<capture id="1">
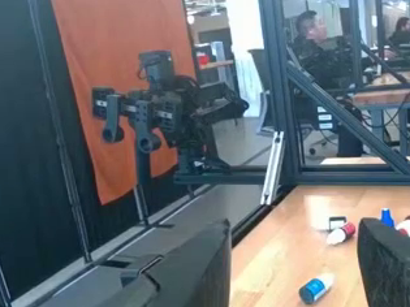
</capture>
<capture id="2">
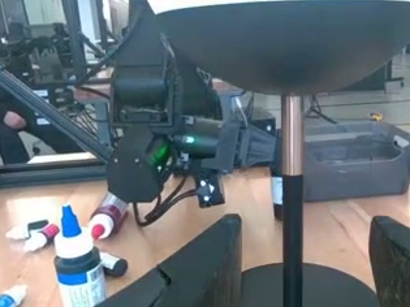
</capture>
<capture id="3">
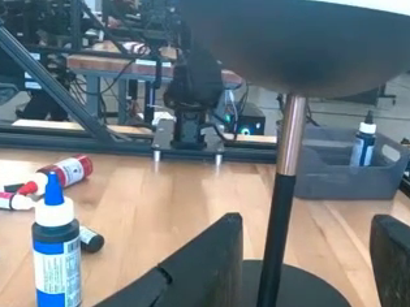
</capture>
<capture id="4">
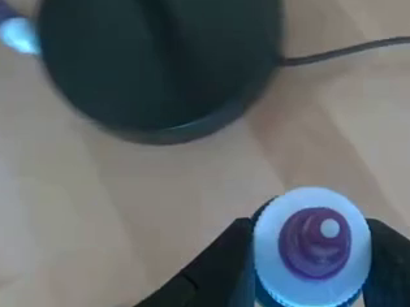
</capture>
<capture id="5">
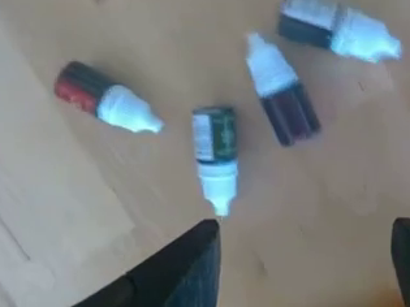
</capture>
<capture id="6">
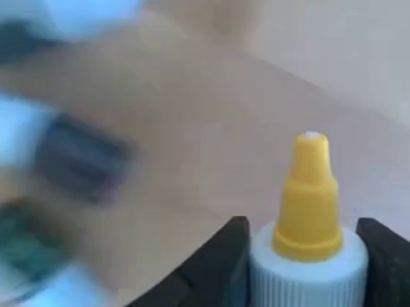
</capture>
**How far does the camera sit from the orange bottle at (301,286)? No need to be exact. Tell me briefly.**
Close to 8 centimetres.

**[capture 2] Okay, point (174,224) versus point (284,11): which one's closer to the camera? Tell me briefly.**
Should be point (284,11).

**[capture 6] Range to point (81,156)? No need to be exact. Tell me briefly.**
About 11 centimetres from the camera.

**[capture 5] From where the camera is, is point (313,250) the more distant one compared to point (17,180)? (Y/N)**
N.

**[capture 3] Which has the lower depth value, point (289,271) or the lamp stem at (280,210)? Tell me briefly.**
The lamp stem at (280,210) is nearer.

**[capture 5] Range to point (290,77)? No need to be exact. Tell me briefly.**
Around 17 centimetres.

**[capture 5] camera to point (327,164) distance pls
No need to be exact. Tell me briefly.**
About 18 centimetres from the camera.

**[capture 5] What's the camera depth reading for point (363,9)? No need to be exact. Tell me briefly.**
About 17 centimetres.

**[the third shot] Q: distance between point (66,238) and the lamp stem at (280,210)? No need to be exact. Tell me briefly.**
Looks like 17 centimetres.

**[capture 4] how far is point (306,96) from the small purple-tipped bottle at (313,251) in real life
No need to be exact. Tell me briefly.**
Best guess: 18 centimetres.

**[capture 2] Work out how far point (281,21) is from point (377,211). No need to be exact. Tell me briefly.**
roughly 43 centimetres

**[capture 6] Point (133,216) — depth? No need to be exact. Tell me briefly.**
It's 13 centimetres away.

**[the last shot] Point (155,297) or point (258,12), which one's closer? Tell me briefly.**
Point (155,297), by the look of it.

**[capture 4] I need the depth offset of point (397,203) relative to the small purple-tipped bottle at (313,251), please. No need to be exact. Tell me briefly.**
Something like 14 centimetres.

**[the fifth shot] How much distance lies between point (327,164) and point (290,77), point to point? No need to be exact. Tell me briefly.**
I'd say 4 centimetres.

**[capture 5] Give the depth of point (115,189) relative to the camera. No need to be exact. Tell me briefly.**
Roughly 22 centimetres from the viewpoint.

